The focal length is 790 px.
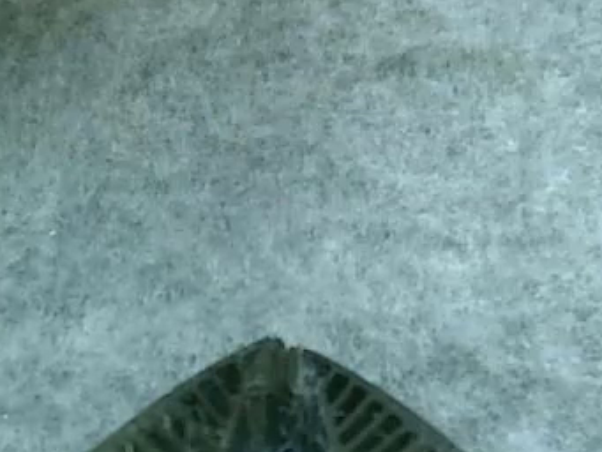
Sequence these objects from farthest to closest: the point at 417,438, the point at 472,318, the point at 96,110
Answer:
the point at 96,110 > the point at 472,318 > the point at 417,438

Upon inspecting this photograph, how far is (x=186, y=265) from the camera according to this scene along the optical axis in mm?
161

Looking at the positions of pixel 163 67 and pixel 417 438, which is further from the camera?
pixel 163 67

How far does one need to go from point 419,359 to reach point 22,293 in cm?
8.1

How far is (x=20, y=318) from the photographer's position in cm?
16.4

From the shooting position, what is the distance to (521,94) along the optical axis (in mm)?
160

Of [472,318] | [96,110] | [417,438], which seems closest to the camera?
[417,438]

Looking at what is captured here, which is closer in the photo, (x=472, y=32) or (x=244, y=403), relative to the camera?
(x=244, y=403)

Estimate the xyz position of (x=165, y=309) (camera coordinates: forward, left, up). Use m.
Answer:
(0.159, 0.027, -0.017)

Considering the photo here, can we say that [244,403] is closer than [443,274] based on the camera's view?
Yes

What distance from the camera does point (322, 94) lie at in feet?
0.55

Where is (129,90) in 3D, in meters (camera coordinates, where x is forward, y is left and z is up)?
(0.176, 0.037, 0.030)

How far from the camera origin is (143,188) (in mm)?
168

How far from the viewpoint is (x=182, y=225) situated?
164 mm

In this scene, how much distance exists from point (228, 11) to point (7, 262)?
0.234ft

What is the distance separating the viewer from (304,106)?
16.7cm

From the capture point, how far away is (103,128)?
174mm

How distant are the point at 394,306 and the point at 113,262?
2.27 inches

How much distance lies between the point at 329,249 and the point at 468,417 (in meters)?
0.04

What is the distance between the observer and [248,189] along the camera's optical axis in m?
0.16

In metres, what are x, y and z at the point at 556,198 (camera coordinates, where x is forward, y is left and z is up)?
(0.152, -0.050, 0.005)

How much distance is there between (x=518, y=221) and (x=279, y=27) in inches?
2.63

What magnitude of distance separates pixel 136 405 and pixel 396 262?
0.06 metres
